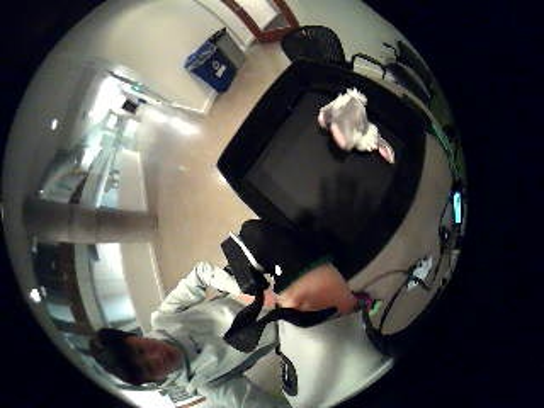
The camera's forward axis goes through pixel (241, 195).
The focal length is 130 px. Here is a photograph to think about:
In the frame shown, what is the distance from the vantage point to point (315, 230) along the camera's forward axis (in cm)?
28.9

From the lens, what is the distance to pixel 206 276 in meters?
0.520

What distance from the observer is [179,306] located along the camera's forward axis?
0.427 metres

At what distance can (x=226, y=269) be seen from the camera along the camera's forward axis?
552 millimetres

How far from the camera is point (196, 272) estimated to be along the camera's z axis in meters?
0.544

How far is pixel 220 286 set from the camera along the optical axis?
491 millimetres

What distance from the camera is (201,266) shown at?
564mm
